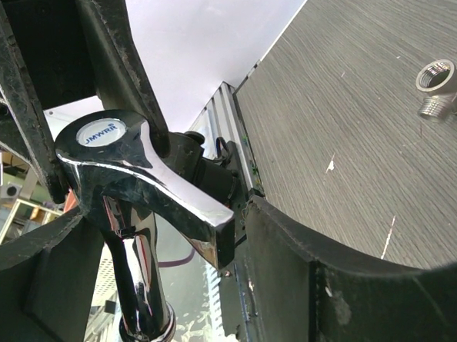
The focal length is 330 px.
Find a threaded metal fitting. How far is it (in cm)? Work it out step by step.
Position in the image: (453, 95)
Edge pixels: (437, 61), (455, 114)
Apparent span = √((455 − 437)² + (114 − 61)²) = 56 px
Physical span ≈ 4.3 cm
Depth = focal length × physical span ÷ apparent span = 330 × 4.3 ÷ 56 = 25.3 cm
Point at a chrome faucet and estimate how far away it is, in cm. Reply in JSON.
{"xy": [127, 186], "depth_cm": 8.9}
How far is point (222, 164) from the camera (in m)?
0.569
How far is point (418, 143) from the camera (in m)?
0.280
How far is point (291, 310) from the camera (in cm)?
8.9
